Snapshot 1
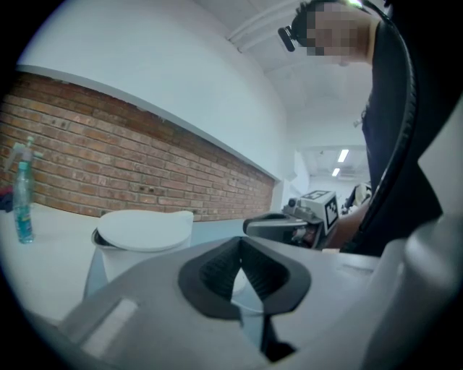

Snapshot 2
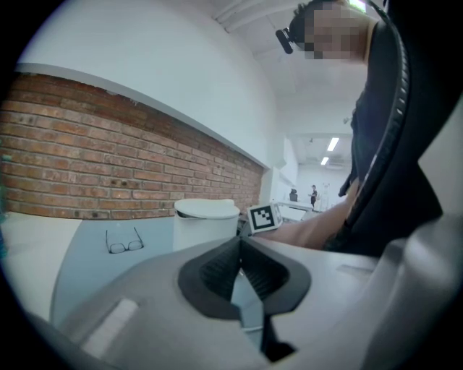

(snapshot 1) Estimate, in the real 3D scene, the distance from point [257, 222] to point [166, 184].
The estimated distance from point [166, 184] to point [257, 222] is 26.8 in.
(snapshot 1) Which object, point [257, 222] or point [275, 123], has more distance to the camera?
Of point [257, 222] and point [275, 123], the camera is farther from point [275, 123].
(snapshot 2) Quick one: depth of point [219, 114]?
Point [219, 114] sits 31.0 in from the camera.
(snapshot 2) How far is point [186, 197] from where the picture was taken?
In camera coordinates, point [186, 197] has a depth of 29.9 in.
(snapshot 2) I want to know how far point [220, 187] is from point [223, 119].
Measured in 3D, the distance from point [220, 187] to point [223, 119] is 25.0 in.
